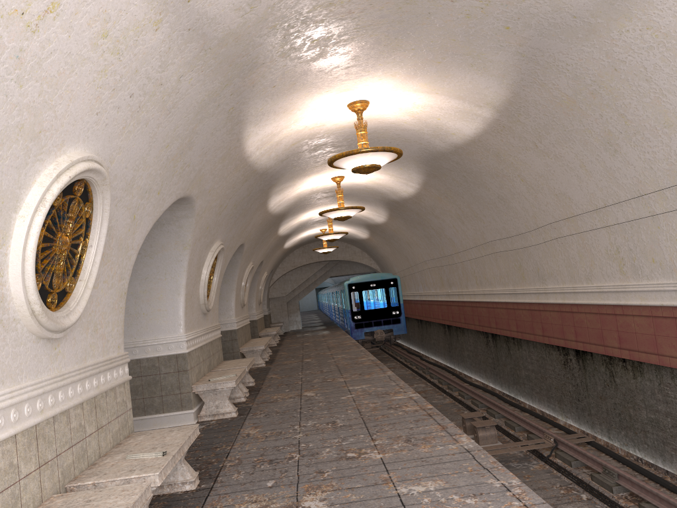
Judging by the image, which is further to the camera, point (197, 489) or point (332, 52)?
point (332, 52)

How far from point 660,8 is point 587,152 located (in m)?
2.44

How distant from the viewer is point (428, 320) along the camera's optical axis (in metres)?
19.0

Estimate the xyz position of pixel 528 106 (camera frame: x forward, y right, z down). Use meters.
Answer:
(6.76, 2.19, -1.70)

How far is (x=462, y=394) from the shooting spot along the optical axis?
12.6 m

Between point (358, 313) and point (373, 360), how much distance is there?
935cm

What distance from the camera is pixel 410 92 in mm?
7453

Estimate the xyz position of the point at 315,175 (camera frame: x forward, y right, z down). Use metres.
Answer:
(11.87, -0.48, -1.59)

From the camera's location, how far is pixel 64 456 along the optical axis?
388 centimetres

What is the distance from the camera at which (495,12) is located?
527 cm

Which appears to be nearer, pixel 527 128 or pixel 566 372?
pixel 527 128

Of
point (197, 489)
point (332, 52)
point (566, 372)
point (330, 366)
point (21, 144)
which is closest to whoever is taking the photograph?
point (21, 144)

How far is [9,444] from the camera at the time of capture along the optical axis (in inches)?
127

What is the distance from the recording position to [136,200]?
5129 mm

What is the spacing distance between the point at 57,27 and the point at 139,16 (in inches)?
26.5

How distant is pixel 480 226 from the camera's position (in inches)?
449

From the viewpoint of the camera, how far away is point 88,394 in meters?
4.40

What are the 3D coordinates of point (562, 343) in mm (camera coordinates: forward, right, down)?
(9079, 3476, 1387)

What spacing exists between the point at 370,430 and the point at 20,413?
3883mm

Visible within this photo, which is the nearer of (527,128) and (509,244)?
(527,128)

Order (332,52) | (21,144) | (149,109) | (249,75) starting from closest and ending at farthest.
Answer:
1. (21,144)
2. (149,109)
3. (249,75)
4. (332,52)

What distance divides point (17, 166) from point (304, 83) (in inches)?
154

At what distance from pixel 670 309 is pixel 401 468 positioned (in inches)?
139
